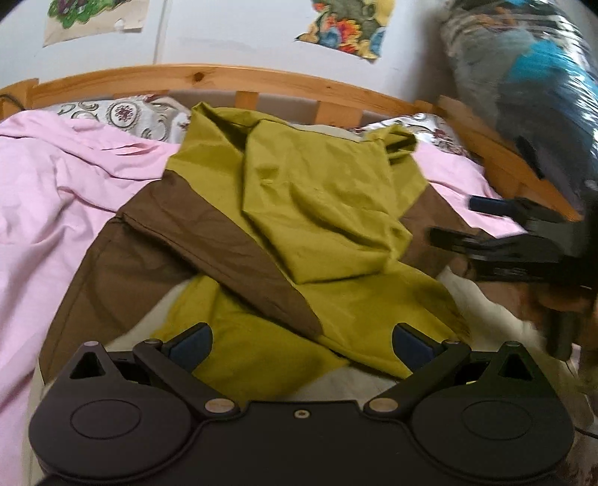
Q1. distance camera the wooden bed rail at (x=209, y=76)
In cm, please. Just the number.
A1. 42.8

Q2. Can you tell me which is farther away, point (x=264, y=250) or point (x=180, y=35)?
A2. point (x=180, y=35)

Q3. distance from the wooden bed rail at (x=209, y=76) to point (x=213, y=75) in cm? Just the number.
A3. 0.7

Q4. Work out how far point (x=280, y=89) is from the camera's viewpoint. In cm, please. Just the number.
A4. 49.4

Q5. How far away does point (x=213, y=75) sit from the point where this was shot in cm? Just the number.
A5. 42.9

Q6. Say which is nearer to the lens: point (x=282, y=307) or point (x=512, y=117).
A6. point (x=282, y=307)

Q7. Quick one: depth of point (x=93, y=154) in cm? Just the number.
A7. 26.4

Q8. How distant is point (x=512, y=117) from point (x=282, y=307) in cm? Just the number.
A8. 56.0

